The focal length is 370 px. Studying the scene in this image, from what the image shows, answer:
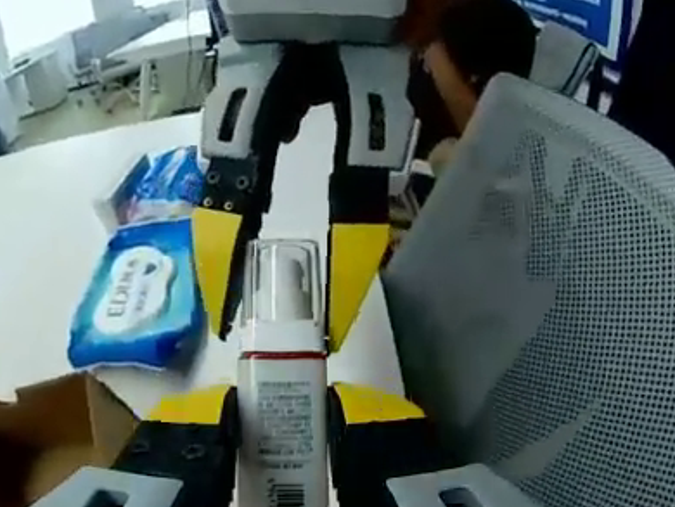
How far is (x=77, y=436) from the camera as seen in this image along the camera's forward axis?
8.06 inches

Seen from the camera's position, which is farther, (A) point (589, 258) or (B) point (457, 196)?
(B) point (457, 196)

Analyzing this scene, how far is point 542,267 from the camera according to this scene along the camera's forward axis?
19.7 cm

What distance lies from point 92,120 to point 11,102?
1.379 m

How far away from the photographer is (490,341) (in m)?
0.227

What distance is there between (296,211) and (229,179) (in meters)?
0.302

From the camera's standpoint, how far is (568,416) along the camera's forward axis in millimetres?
154

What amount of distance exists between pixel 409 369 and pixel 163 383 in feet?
0.681

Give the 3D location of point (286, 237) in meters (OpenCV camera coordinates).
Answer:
(-0.056, -0.017, 0.403)

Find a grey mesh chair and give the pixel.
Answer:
(584, 333)

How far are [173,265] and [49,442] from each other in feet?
0.681

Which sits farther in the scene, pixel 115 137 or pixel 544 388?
pixel 115 137

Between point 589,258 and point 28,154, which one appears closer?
point 589,258

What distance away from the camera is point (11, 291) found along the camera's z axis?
326 mm

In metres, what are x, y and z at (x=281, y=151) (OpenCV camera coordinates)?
(-0.086, -0.159, 0.550)

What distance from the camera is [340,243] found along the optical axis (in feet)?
0.421

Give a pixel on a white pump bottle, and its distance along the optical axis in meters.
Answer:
(282, 462), 0.092 meters

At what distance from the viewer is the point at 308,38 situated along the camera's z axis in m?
0.137

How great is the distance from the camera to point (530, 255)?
207mm
